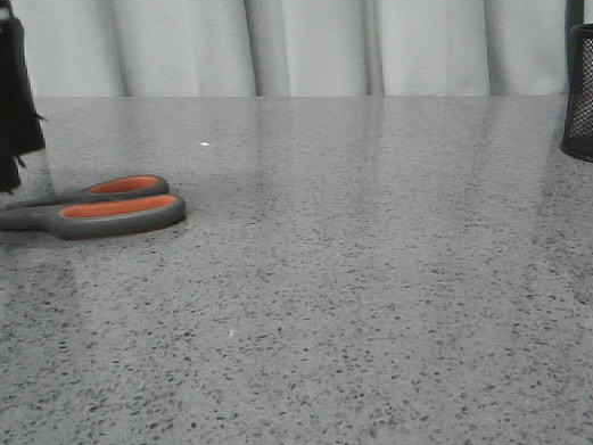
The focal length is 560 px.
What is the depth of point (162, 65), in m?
0.697
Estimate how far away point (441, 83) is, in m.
0.667
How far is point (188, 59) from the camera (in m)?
0.698
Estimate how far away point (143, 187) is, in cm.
37.7
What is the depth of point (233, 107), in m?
0.678
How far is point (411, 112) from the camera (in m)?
0.683
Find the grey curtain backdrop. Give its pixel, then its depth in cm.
(195, 25), 63.9 cm
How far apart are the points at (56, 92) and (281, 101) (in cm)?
26.7
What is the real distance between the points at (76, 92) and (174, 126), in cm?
11.7
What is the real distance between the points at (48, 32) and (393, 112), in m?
0.408
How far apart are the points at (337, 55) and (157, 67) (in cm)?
23.0
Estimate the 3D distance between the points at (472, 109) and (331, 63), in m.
0.177
